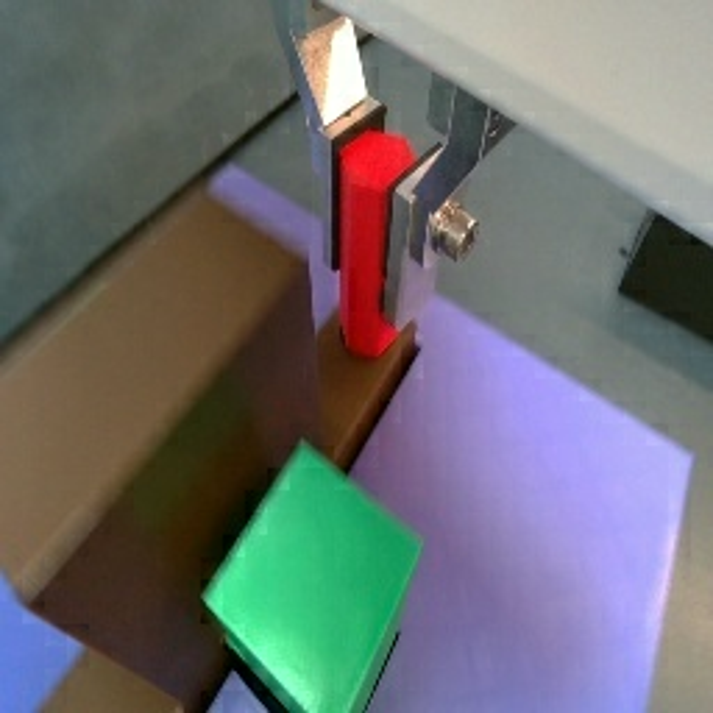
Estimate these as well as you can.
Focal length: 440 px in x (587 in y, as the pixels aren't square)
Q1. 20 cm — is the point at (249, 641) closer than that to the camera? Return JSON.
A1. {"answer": true}

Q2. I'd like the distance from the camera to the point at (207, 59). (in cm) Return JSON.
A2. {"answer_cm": 32.0}

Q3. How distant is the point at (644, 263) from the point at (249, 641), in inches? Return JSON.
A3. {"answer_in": 10.5}

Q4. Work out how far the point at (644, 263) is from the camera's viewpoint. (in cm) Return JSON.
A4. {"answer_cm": 24.8}

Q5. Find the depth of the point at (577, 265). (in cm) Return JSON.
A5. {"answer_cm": 27.8}

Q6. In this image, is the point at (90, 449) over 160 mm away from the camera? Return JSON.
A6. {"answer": false}

